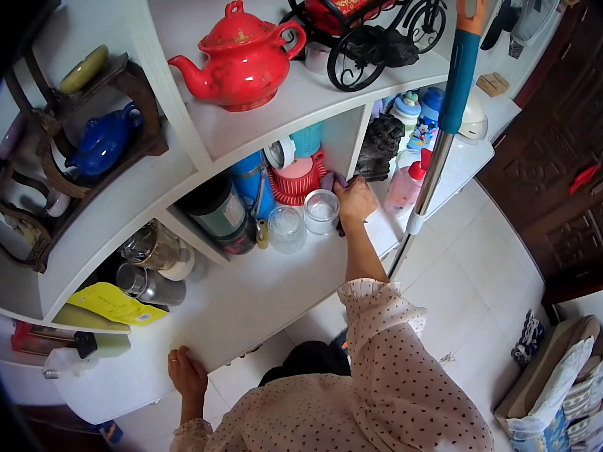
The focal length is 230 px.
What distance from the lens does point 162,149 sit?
0.247 m

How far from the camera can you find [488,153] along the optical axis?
1.946 ft

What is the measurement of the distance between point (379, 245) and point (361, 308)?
215 mm

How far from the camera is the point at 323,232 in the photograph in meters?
0.506

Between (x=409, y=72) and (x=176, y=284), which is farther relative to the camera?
(x=176, y=284)

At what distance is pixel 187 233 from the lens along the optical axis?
0.990 ft

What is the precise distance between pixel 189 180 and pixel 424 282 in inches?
58.48

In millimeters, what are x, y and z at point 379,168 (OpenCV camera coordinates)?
(181, -136, 509)

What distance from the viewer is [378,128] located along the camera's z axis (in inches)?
16.58

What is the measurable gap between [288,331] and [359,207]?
1.030 meters

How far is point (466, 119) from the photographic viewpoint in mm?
578

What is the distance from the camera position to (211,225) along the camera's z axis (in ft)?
1.131

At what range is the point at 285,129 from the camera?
258mm

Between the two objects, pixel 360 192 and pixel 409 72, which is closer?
pixel 409 72

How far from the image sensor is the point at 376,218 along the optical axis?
0.504m

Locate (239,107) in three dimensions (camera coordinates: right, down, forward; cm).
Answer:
(-8.8, -16.1, 28.0)

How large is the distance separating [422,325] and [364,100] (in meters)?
0.360

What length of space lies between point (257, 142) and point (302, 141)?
19.7 centimetres

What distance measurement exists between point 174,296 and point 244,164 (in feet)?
1.025

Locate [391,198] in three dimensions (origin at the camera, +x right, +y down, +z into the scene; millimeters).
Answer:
(188, -59, 458)
